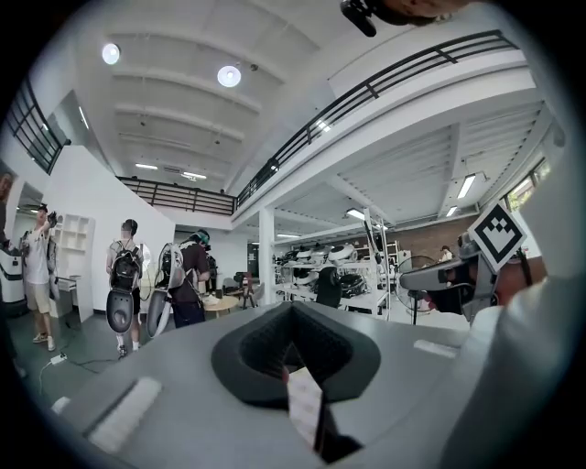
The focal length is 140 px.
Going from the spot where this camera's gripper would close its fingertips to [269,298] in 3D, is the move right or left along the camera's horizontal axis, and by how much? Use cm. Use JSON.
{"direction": "left", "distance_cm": 46.6}

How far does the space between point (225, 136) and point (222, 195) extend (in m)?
2.55

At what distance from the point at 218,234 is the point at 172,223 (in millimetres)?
2784

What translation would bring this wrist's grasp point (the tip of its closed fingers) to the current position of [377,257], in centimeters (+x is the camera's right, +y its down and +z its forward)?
(82.7, 18.9, 111.9)

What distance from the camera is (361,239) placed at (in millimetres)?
6145

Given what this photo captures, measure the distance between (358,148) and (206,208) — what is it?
4.75 metres

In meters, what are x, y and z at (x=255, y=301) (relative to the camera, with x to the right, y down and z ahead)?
(-0.694, 1.285, 2.388)

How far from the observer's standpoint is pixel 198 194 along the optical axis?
13.644 ft

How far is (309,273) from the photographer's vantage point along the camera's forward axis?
91.18 inches

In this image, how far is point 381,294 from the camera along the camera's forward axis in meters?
1.42

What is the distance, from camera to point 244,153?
4.92 m

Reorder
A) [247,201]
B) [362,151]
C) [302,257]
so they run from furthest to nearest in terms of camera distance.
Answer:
[247,201] > [302,257] > [362,151]

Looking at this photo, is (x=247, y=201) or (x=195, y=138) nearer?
(x=247, y=201)

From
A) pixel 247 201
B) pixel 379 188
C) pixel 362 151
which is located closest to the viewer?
pixel 362 151

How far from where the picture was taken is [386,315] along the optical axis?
1470 mm

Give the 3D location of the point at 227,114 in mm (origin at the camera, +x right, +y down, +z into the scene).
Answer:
(-2349, -4262, 3780)

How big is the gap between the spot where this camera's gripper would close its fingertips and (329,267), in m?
1.32

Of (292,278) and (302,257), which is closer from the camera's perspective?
(302,257)

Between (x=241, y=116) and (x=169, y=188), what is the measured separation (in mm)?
3547

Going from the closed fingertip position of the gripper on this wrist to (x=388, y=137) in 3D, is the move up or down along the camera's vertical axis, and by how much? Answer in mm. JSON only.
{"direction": "up", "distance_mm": 1048}

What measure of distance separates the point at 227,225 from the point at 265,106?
4.47m

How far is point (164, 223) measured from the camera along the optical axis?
2315mm

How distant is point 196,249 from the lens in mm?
1247

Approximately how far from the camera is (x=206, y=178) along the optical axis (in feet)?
21.80

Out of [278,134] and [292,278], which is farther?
[278,134]

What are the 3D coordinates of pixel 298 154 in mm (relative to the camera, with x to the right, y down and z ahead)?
(92, -1214, 1950)

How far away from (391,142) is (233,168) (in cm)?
637.9
